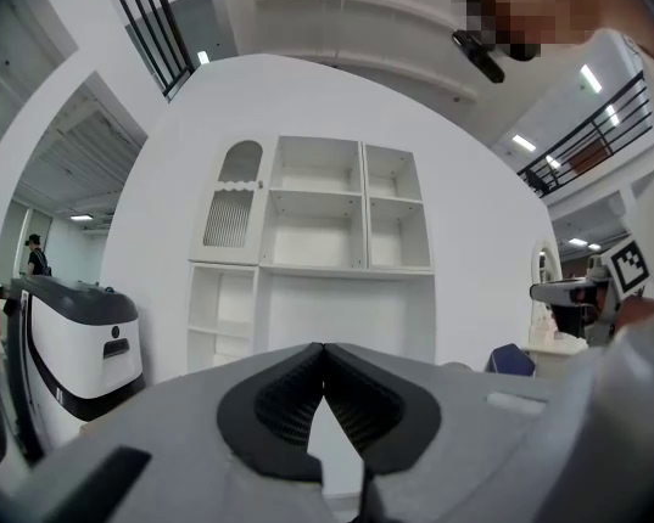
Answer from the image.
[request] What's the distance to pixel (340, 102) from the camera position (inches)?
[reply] about 46.8 inches
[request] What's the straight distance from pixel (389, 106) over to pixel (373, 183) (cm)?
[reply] about 92.3 centimetres
